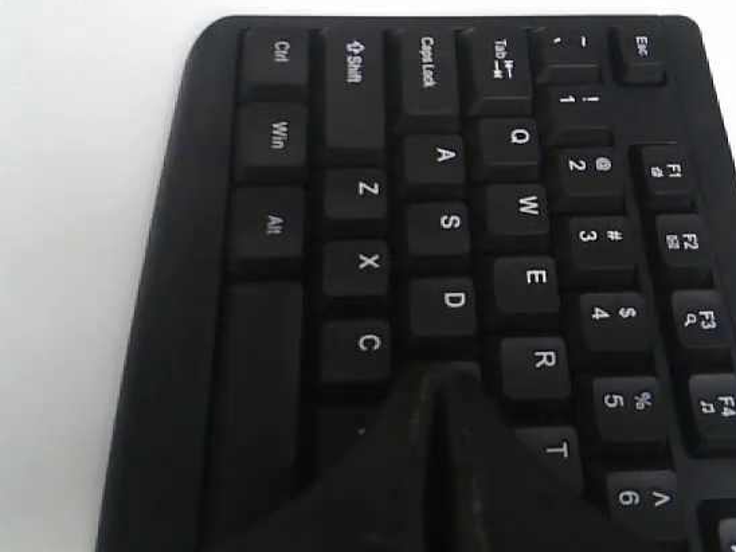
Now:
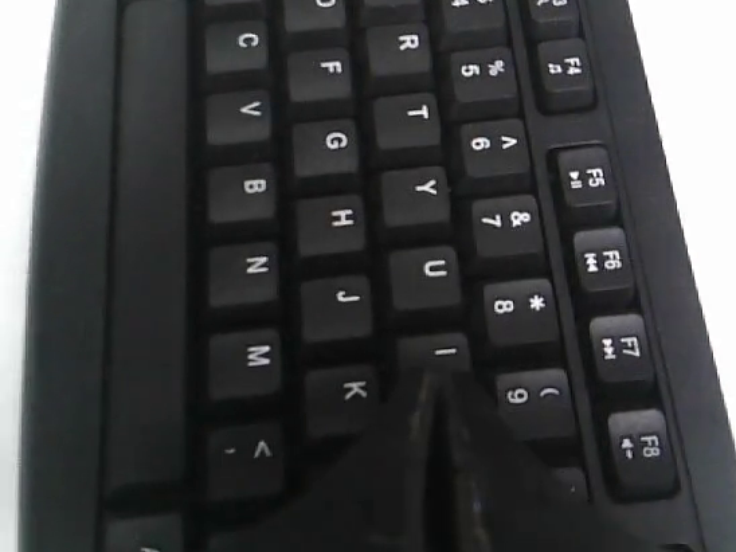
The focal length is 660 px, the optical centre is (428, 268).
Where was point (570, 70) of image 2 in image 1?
[723, 410]
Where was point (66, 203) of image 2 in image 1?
[144, 535]
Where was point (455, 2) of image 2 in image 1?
[594, 312]
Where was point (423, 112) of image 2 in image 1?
[562, 449]
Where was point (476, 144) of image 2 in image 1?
[624, 498]
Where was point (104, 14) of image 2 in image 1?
[201, 289]
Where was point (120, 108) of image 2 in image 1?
[215, 415]
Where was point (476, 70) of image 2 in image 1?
[619, 401]
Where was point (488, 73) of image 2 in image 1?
[633, 405]
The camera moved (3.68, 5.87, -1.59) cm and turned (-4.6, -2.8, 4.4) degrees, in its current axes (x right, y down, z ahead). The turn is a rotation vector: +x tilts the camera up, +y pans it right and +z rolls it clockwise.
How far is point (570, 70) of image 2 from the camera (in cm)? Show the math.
Match in image 1: (723, 410)
Lens distortion: small
Corrected for the turn = (723, 410) rotated by (4.6, 2.8, -4.4) degrees = (767, 334)
Disparity in y = 334 - 70 = 264 px
Pixels from centre = 334 - 268 = 66 px
Depth = (focal length * move down - pixels from centre * move ahead) / disparity = (660 * 5.87 - 66 * (-1.59)) / 264 = (3874.2 - (-104.94)) / 264 = 3979.14 / 264 = 15.1 cm
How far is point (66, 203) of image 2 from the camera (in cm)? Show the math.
Match in image 1: (144, 535)
Lens distortion: small
Corrected for the turn = (144, 535) rotated by (4.6, 2.8, -4.4) degrees = (207, 489)
Disparity in y = 489 - 203 = 286 px
Pixels from centre = 489 - 268 = 221 px
Depth = (focal length * move down - pixels from centre * move ahead) / disparity = (660 * 5.87 - 221 * (-1.59)) / 286 = (3874.2 - (-351.39)) / 286 = 4225.59 / 286 = 14.8 cm
